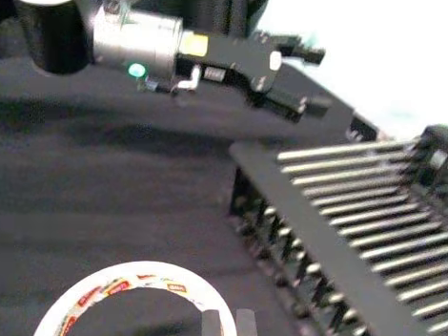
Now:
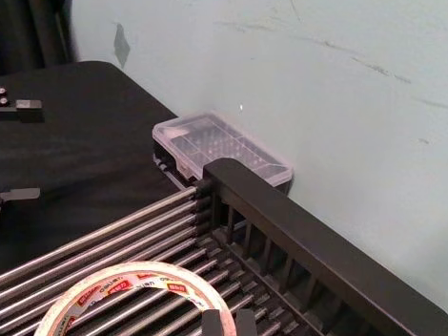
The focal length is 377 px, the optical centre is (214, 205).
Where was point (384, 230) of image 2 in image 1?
out of view
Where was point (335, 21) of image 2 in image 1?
out of view
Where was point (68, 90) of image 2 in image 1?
hidden
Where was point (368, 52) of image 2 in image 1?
out of view
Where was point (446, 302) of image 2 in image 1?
out of view
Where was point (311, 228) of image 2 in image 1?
out of view
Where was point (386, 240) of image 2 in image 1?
out of view
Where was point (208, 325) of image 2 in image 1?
on the gripper
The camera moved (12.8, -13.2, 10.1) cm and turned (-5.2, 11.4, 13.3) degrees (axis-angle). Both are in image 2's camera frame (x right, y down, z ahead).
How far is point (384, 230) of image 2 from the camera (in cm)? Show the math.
In image 1: out of view, so can't triangulate
Depth ≈ 33.0 cm
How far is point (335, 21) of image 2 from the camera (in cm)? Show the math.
In image 1: out of view, so can't triangulate
Depth ≈ 29.5 cm
